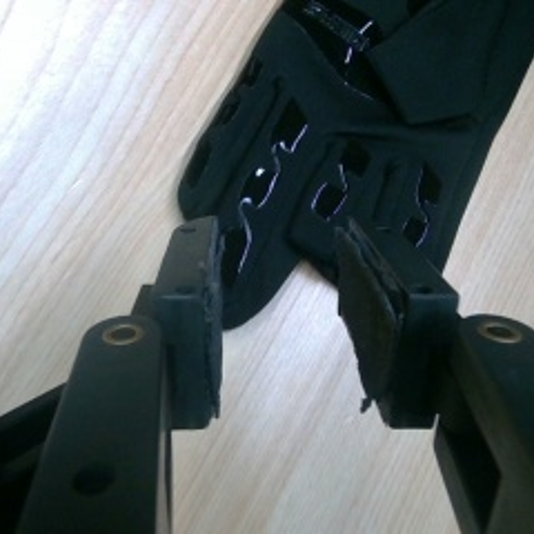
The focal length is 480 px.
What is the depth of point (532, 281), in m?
0.190
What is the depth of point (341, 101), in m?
0.168
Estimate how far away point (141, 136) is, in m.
0.164
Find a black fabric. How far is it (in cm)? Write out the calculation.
Pixel: (348, 134)
Edges: (230, 95), (467, 197)
Size in pixels = √((467 - 230)² + (197 - 95)²) = 258 px
Actual size ≈ 9.3 cm
Depth = focal length × actual size / size in pixels = 480 × 9.3 / 258 = 17.3 cm
